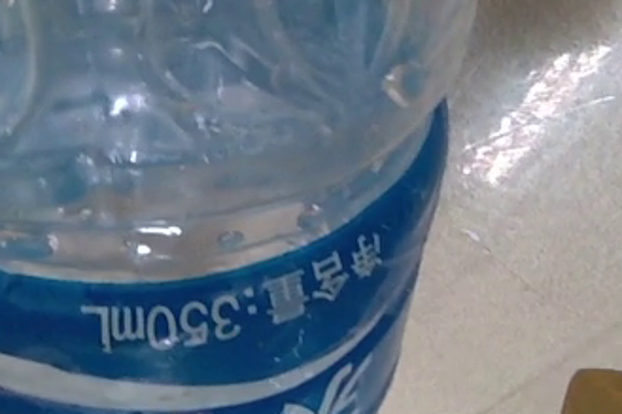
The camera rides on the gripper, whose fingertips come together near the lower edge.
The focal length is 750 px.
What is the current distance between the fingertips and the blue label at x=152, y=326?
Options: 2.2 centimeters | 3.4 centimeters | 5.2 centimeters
3.4 centimeters
